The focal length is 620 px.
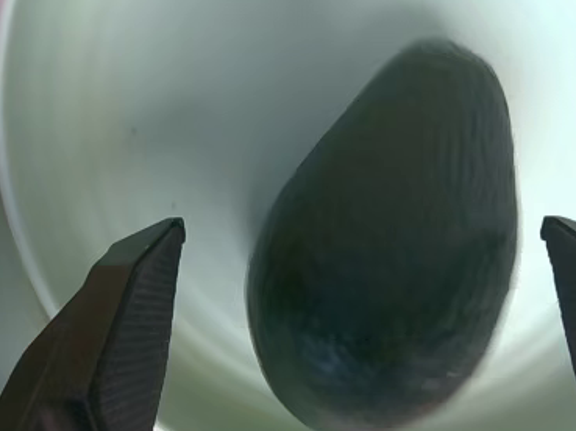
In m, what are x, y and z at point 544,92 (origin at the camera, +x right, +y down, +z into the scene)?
(0.072, -0.035, 0.170)

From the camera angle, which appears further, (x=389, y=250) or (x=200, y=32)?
(x=200, y=32)

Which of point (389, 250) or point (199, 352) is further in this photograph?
point (199, 352)

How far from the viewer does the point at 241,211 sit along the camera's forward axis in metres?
0.162

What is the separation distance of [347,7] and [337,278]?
0.286 feet

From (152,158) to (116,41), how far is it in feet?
0.100

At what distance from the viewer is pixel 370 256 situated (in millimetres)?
110

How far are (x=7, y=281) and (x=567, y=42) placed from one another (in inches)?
6.48

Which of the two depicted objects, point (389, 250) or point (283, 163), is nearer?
point (389, 250)

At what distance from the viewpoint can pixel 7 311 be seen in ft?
0.520

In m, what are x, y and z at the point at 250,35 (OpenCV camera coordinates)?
(-0.010, -0.047, 0.161)

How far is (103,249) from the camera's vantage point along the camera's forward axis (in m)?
0.162

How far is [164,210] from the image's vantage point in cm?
15.8

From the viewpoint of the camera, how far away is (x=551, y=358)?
169 millimetres

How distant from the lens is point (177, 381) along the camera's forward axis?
157 mm

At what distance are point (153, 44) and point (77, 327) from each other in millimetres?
89

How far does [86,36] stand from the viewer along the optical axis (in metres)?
0.153
